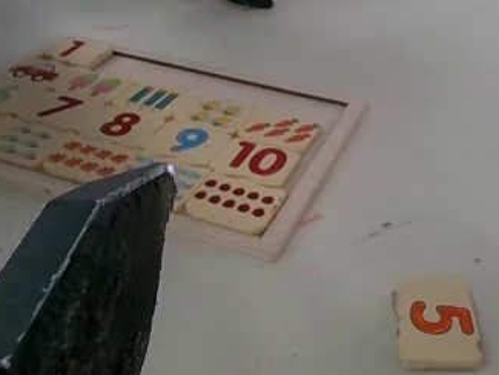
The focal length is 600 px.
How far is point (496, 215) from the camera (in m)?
0.256
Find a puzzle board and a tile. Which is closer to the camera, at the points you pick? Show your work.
Puzzle board: at (88, 109), depth ≈ 30.2 cm
Tile: at (439, 338), depth ≈ 19.6 cm
Depths: 19.6 < 30.2
Answer: tile
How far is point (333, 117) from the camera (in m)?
0.313
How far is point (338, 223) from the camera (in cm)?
24.9
